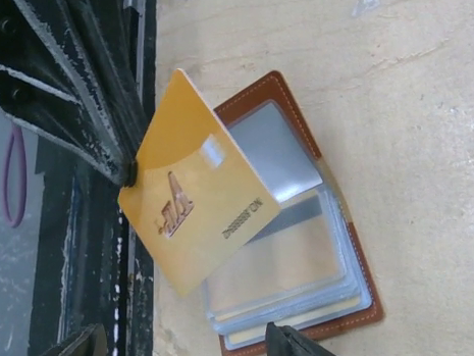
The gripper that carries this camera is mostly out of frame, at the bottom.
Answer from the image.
nearest fingertip candidate the gold card vs the card holder at pixel <266, 91> ... the gold card
